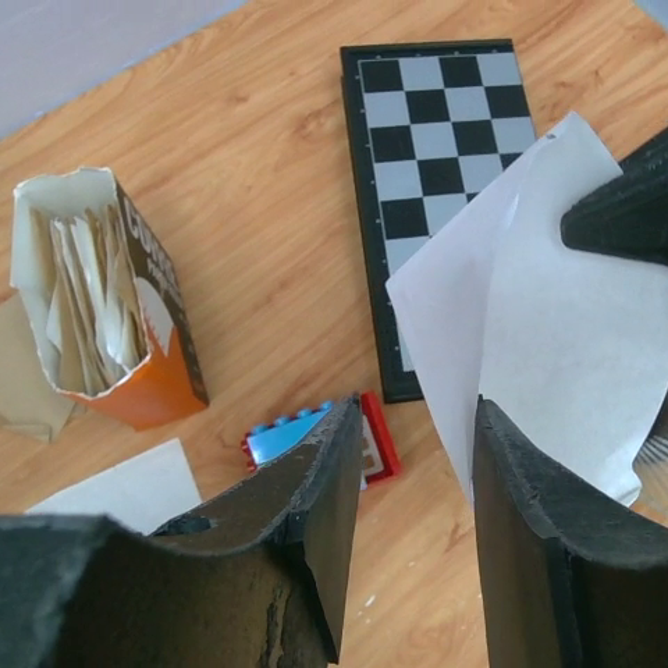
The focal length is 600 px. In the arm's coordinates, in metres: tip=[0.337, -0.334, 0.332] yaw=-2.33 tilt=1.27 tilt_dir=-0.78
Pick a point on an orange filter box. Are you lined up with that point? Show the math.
Orange filter box: pixel (106, 298)
Going straight down, the gripper lands at: (389, 520)
Error right in the image: about -0.171 m
Error up in the image: about 0.111 m
Image right, in the arm's axes = (cos(yaw), sin(yaw)) = (cos(-2.33), sin(-2.33)) = (-0.688, -0.725)
Image up, in the arm's axes = (-sin(yaw), cos(yaw)) = (0.725, -0.688)
Move = error right * image right + error up * image up = -0.171 * (-0.688, -0.725) + 0.111 * (0.725, -0.688) = (0.198, 0.048) m
New position = tip + move = (0.337, -0.334) + (0.198, 0.048) = (0.535, -0.286) m
Distance to move = sqrt(0.198^2 + 0.048^2) = 0.204 m
Lined up (within 0.02 m)? 0.204 >= 0.02, so no
